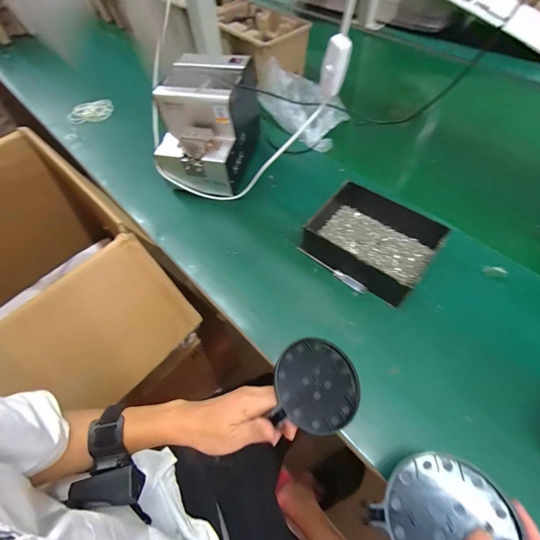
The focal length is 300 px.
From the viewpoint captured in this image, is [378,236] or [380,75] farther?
[380,75]

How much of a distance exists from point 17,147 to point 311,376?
685 mm

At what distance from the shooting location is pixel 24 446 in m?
0.260

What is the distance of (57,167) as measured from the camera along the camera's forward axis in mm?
653

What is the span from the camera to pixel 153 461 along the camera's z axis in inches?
16.83

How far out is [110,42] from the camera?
0.977m

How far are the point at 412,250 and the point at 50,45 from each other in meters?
1.330

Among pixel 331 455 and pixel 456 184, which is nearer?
pixel 456 184

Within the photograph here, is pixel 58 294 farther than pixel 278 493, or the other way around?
pixel 278 493

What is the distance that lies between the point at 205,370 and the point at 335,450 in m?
0.491

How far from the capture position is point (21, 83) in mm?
1082

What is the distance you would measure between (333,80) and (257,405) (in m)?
0.360

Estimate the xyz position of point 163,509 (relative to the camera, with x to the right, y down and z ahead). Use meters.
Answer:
(-0.141, 0.315, 0.388)

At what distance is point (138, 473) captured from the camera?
1.086 feet

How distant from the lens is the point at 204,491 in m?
0.422

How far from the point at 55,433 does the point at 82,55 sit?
49.28 inches

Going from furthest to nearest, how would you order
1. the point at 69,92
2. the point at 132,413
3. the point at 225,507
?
1. the point at 69,92
2. the point at 225,507
3. the point at 132,413

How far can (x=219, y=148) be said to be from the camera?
471 millimetres

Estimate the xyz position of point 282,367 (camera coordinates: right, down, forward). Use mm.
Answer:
(14, 108, 330)

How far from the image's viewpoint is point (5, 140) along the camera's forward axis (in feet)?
1.812

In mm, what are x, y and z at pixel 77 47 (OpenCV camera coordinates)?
(-655, -759, 1022)

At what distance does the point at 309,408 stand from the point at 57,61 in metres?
1.389

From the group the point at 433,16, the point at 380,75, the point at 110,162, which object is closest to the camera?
the point at 110,162
